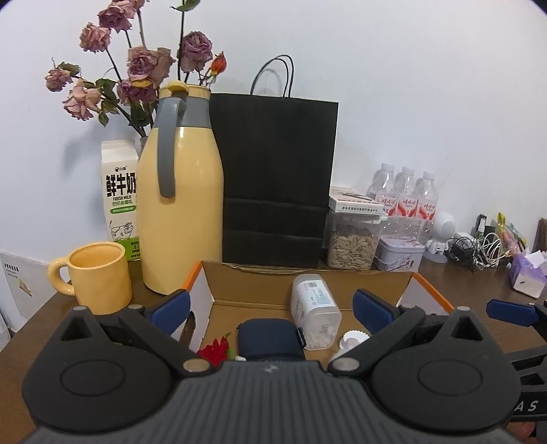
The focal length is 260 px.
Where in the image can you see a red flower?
(216, 350)

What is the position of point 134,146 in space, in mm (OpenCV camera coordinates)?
(-259, -155, 411)

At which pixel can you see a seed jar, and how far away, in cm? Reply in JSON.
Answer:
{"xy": [352, 239], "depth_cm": 48.4}

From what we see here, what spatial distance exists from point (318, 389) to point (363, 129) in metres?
0.598

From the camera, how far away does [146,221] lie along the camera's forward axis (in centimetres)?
33.0

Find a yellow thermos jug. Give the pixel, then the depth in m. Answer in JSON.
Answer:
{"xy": [182, 191], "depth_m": 0.315}

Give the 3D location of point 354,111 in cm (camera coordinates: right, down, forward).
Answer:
(19.1, -27.2, 53.0)

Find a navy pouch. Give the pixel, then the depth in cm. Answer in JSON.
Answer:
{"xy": [270, 337], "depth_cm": 26.1}

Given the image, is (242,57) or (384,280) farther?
(242,57)

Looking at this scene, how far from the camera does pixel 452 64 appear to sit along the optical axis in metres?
0.475

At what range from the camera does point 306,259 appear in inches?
19.72

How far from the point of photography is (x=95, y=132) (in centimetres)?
51.3

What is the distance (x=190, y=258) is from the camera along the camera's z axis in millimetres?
349

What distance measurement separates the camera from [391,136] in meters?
0.548

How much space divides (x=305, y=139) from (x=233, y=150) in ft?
0.438

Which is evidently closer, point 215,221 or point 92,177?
point 215,221

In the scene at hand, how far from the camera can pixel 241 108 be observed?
16.97 inches

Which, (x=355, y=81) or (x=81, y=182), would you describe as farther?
(x=81, y=182)

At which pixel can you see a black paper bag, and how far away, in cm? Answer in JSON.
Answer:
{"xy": [276, 177], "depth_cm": 46.4}

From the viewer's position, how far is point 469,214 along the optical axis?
2.034 ft

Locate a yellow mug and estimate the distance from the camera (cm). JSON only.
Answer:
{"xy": [96, 276], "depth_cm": 27.0}

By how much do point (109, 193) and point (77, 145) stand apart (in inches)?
12.61

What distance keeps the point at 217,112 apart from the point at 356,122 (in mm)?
319
